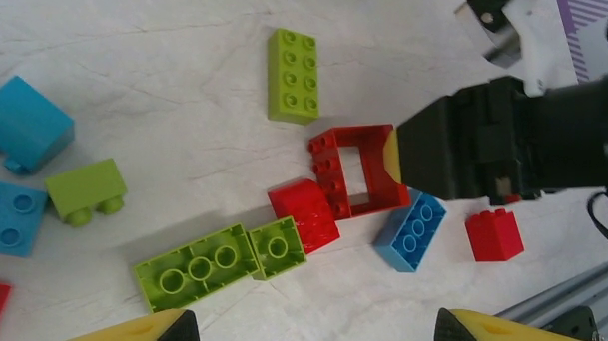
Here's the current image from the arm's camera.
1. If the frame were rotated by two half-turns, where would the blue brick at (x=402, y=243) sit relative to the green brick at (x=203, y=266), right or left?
Right
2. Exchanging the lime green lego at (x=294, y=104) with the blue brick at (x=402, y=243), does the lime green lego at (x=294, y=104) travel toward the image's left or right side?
Right
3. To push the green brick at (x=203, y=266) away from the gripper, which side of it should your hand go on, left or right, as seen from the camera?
Right
